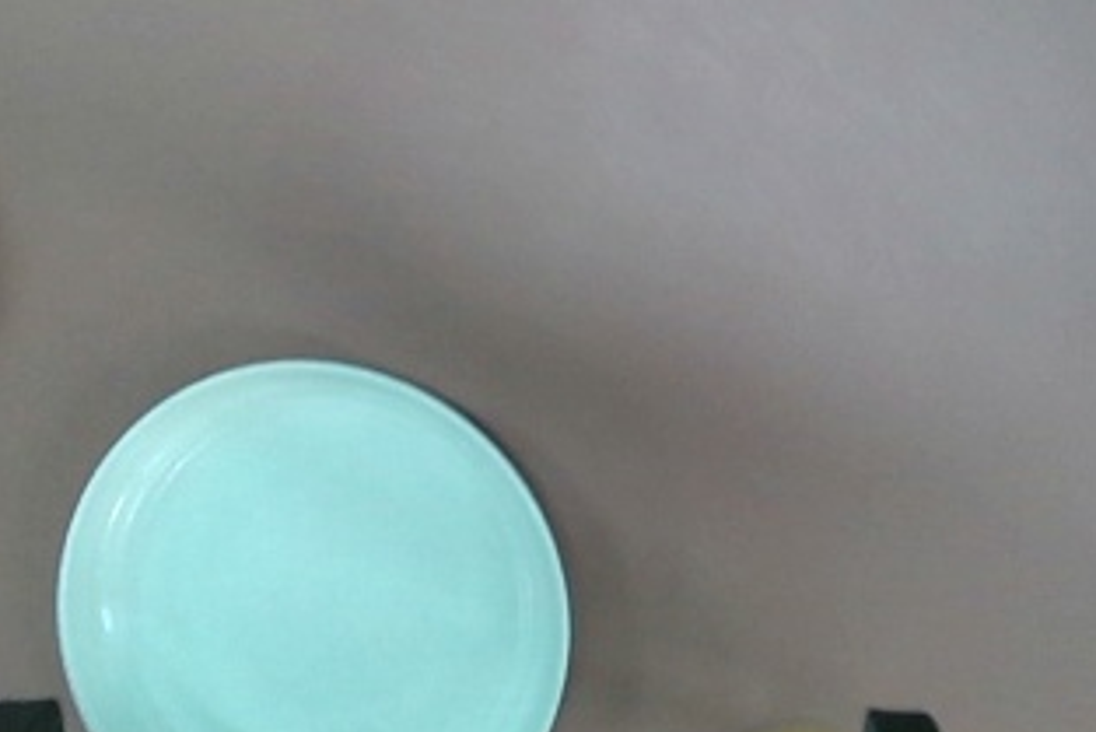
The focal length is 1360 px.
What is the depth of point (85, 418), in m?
0.543
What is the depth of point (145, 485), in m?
0.522
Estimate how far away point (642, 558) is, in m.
0.518
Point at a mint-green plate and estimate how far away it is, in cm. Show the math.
Location: (313, 579)
Edges: (68, 538), (559, 702)
Apparent span = √((559 − 68)² + (702 − 538)²) = 518 px
Real span ≈ 19.8 cm
Distance from the camera = focal length × real span ÷ apparent span = 1360 × 19.8 ÷ 518 = 52.0 cm
